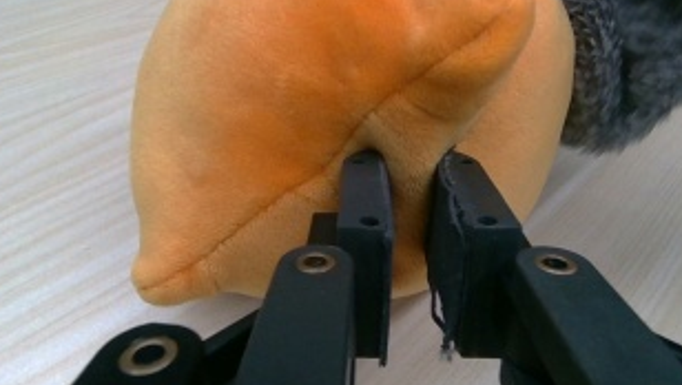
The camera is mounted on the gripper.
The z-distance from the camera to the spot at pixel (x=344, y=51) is 0.100 m.
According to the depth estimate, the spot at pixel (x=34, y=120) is 0.216 m from the camera.
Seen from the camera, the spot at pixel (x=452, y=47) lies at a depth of 0.098 m.
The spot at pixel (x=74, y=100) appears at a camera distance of 0.227 m.
